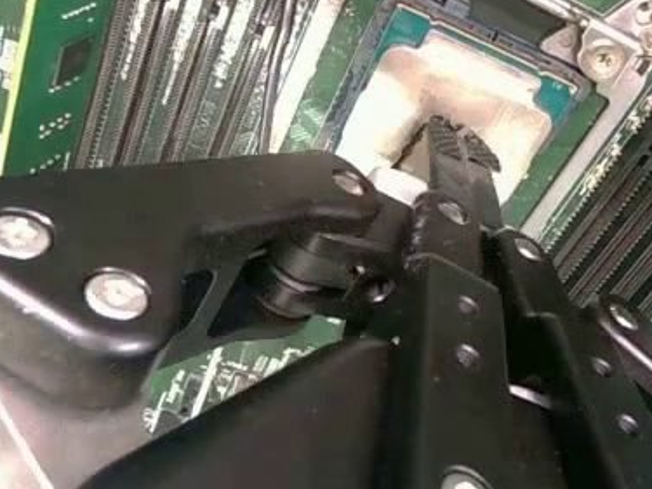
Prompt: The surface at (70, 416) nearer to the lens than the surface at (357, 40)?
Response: Yes.

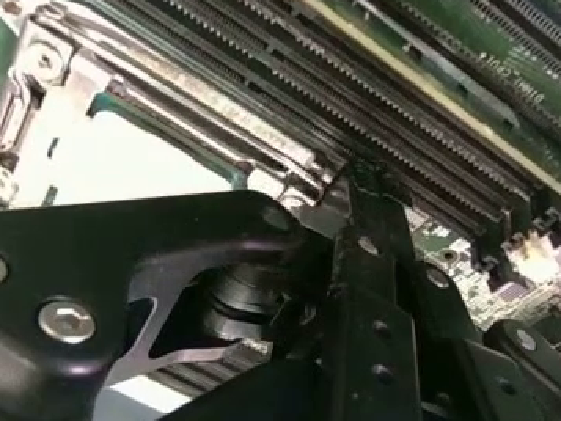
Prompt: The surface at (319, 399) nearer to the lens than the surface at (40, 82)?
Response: Yes.

